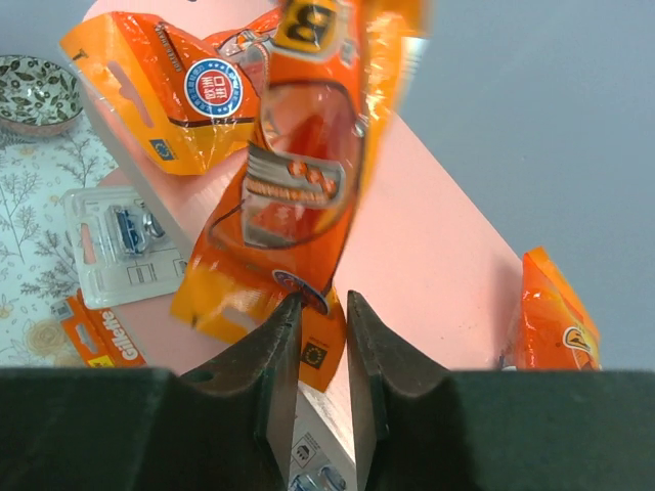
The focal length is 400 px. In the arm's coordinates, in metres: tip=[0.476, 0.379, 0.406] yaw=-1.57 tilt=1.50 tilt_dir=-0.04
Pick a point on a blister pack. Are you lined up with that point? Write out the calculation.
Blister pack: pixel (128, 261)
Going straight down, the gripper lands at: (296, 326)
Gap right in the image ≈ -0.078 m
Gap up in the image ≈ 0.099 m
Image right, in the arm's axes = (cos(yaw), sin(yaw)) = (cos(-1.57), sin(-1.57)) = (0.001, -1.000)
Image up, in the arm's axes = (-sin(yaw), cos(yaw)) = (1.000, 0.001)
Move = gap right × image right + gap up × image up = -0.078 × (0.001, -1.000) + 0.099 × (1.000, 0.001) = (0.099, 0.078) m
Target = tip + move = (0.476, 0.379) + (0.099, 0.078) = (0.575, 0.457) m
Distance to move = √(0.099² + 0.078²) = 0.126 m
Lined up (within 0.02 m)? 0.126 ≥ 0.02, so no
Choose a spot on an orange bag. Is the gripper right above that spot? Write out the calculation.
Orange bag: pixel (182, 91)
Going straight down, the gripper lands at: (296, 326)
Gap right in the image ≈ -0.069 m
Gap up in the image ≈ 0.079 m
Image right, in the arm's axes = (cos(yaw), sin(yaw)) = (cos(-1.57), sin(-1.57)) = (0.001, -1.000)
Image up, in the arm's axes = (-sin(yaw), cos(yaw)) = (1.000, 0.001)
Move = gap right × image right + gap up × image up = -0.069 × (0.001, -1.000) + 0.079 × (1.000, 0.001) = (0.079, 0.069) m
Target = tip + move = (0.476, 0.379) + (0.079, 0.069) = (0.555, 0.448) m
Distance to move = √(0.079² + 0.069²) = 0.105 m
Lined up (within 0.02 m)? 0.105 ≥ 0.02, so no
